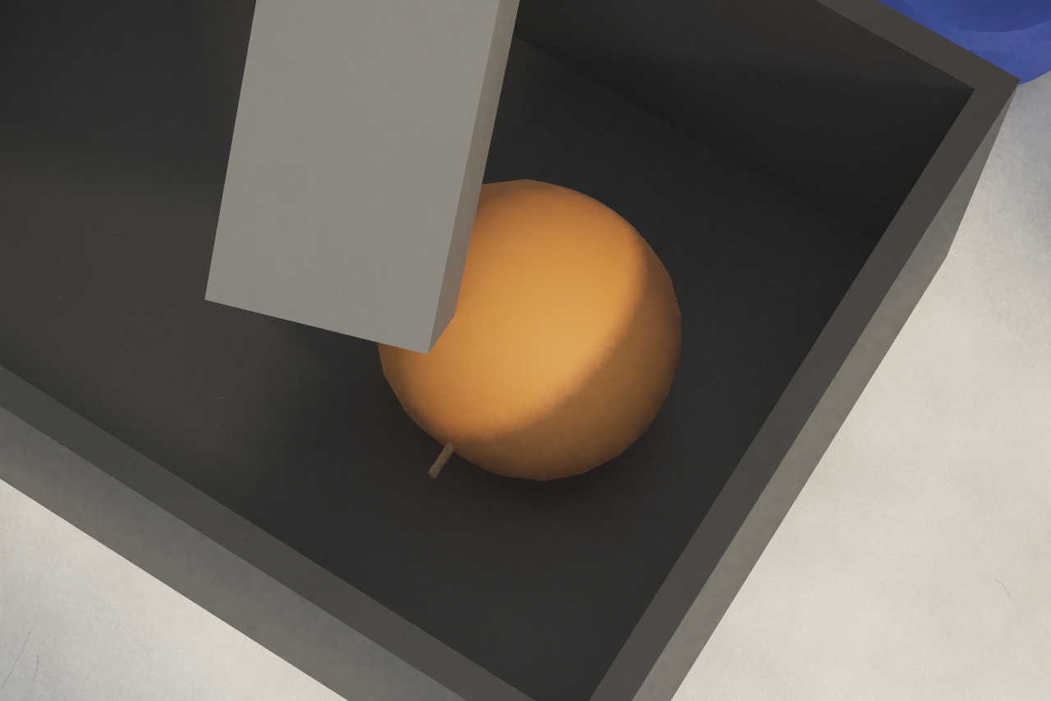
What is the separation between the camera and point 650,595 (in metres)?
0.68

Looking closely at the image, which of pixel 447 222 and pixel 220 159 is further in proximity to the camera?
pixel 220 159

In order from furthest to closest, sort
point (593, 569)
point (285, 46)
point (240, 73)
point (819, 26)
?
point (240, 73) → point (593, 569) → point (819, 26) → point (285, 46)

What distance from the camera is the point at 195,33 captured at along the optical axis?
73.9 cm

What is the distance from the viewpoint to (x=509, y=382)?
24.63 inches

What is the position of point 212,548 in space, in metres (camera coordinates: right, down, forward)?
(-0.073, 0.046, 0.579)

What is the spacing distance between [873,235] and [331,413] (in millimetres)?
163

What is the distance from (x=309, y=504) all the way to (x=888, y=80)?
199 mm

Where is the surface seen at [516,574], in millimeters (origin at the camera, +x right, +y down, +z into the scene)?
(-2, 62, 684)

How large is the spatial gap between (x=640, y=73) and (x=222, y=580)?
197 mm

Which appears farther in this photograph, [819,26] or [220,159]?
[220,159]

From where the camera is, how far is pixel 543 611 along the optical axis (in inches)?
26.79

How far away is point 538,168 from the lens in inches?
28.48

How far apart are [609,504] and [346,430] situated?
0.252 ft

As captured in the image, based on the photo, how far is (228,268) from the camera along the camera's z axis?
1.954 ft

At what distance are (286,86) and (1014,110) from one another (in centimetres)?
25.1

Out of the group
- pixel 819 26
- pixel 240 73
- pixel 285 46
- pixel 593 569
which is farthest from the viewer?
pixel 240 73

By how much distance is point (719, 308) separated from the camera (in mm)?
709

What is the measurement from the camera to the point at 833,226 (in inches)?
28.21

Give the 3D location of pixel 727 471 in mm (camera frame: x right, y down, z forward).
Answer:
(56, 34, 693)

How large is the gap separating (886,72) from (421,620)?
196 mm

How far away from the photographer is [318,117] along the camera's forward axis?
58.2 cm
